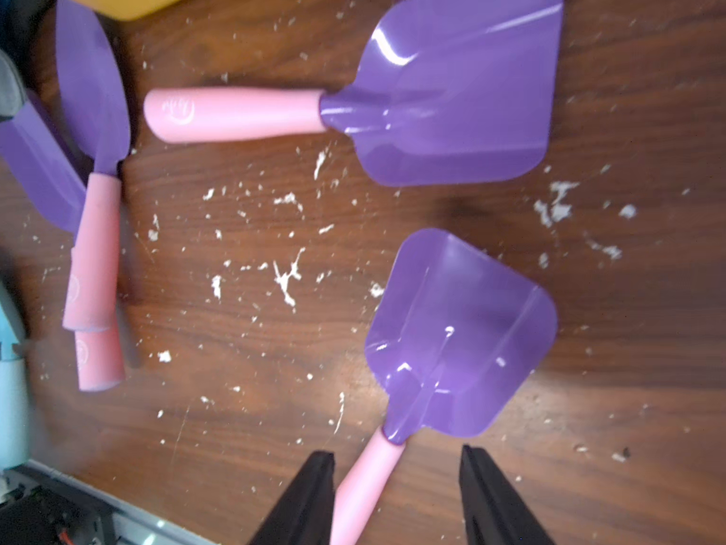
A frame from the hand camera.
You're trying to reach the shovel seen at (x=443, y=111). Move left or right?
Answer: Right.
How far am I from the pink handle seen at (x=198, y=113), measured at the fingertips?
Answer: Roughly 18.9 centimeters.
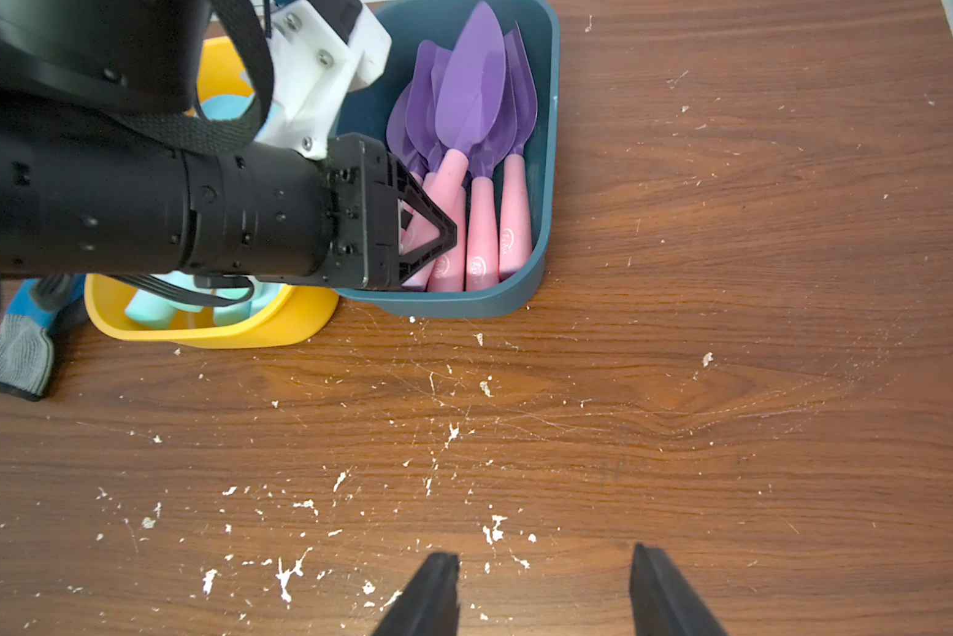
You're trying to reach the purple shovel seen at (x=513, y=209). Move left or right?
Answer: Left.
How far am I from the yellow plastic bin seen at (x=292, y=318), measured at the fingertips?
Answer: Roughly 26.8 centimeters.
